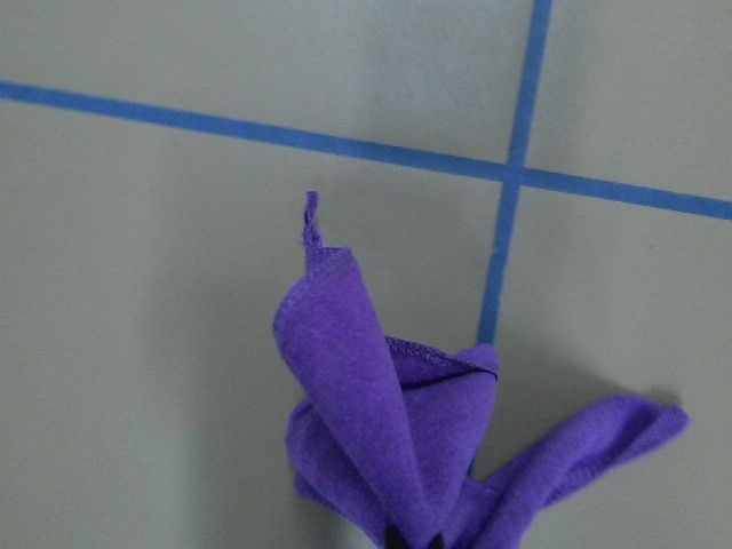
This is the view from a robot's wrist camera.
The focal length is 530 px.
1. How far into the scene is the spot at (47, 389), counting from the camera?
approx. 336mm
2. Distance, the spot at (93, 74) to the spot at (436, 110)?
approx. 211mm
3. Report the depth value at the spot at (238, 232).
approx. 319mm
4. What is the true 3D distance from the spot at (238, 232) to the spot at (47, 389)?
approx. 161mm
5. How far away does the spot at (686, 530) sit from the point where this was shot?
approx. 308mm
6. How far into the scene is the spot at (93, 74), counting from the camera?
approx. 324mm
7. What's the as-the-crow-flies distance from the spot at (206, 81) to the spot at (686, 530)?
approx. 390mm
